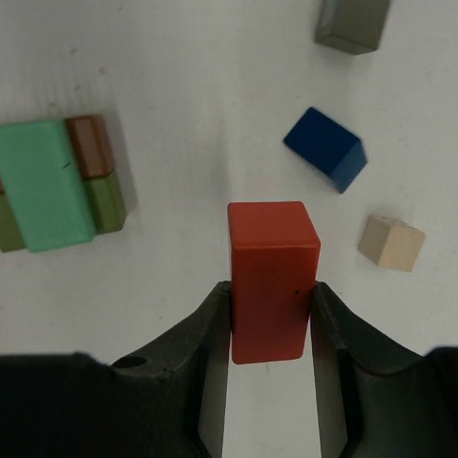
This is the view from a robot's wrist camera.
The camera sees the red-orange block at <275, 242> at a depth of 12.1 cm.
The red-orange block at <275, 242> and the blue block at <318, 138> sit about 12.7 cm from each other.
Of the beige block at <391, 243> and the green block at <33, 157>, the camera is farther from the beige block.
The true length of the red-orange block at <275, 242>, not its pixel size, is 6.2 cm.
